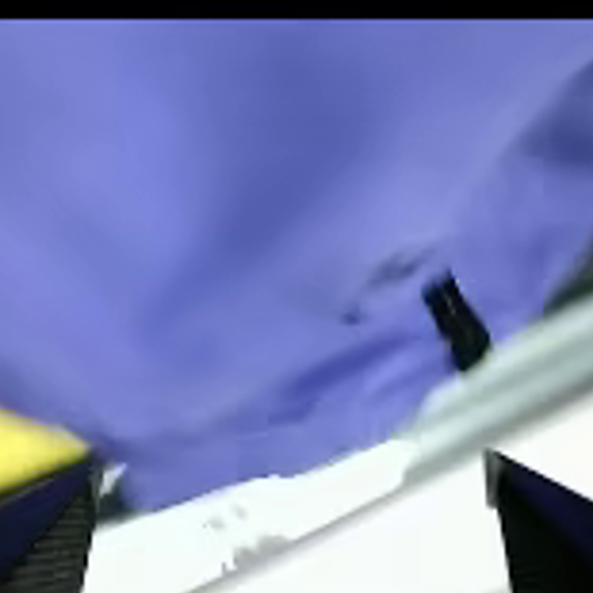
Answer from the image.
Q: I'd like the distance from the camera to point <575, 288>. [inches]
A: ~16.7 in
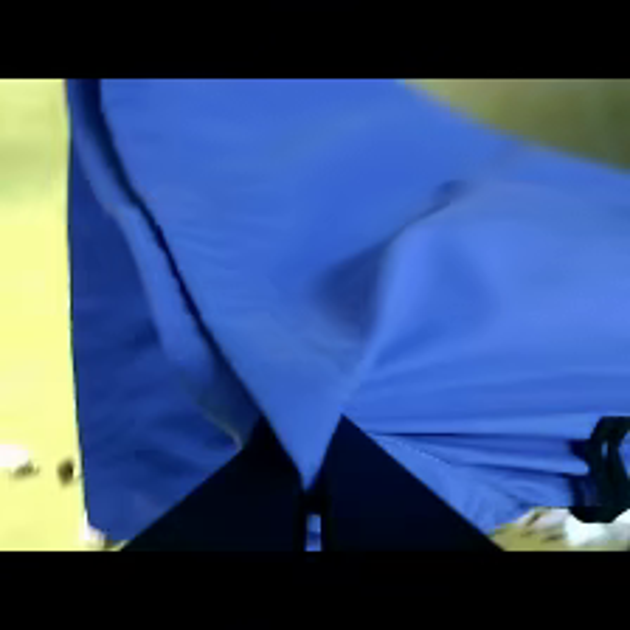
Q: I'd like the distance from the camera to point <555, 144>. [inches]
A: ~16.0 in
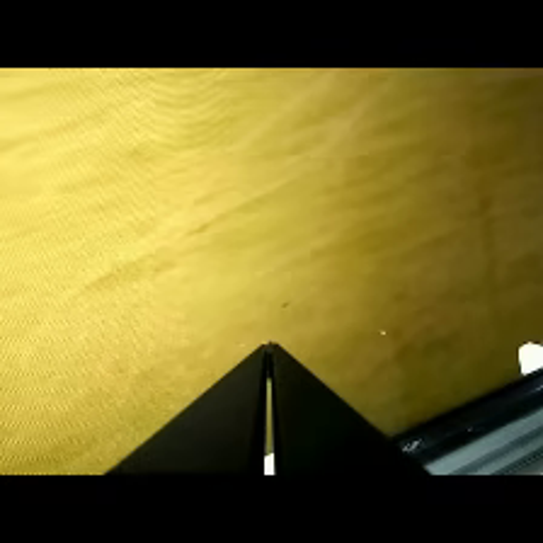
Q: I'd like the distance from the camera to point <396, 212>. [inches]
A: ~14.0 in
